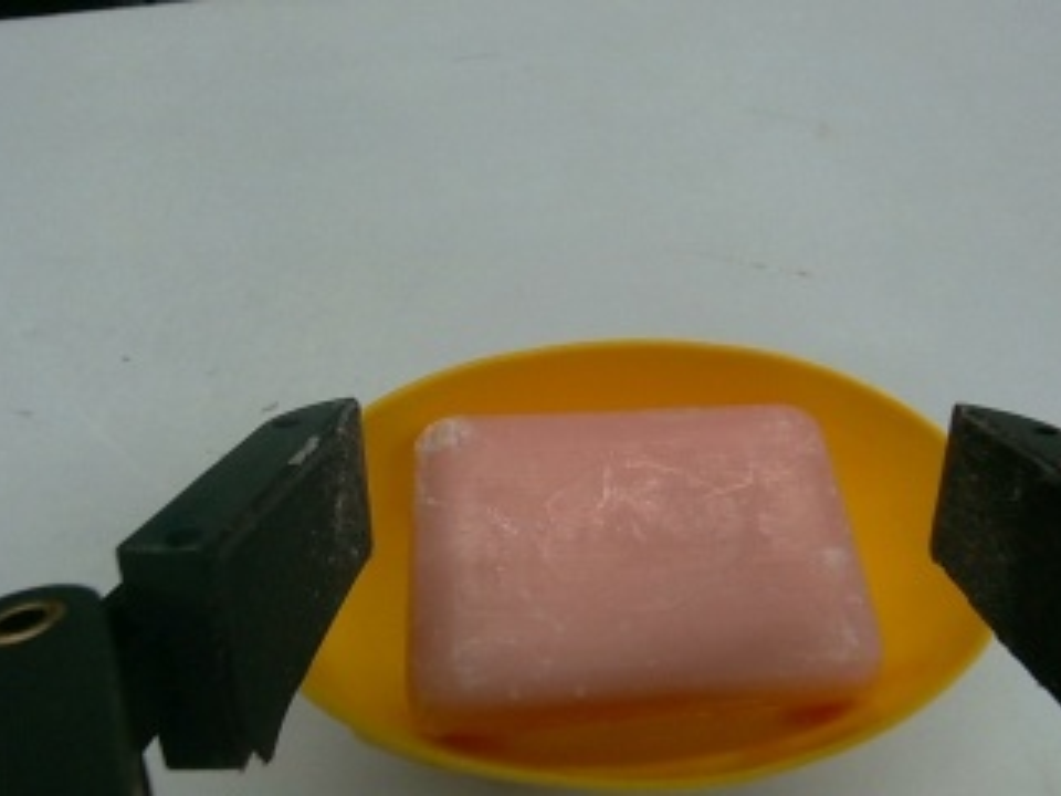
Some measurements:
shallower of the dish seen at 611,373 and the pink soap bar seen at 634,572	The pink soap bar
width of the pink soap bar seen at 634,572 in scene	4.9 cm
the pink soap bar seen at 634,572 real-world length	7.3 cm
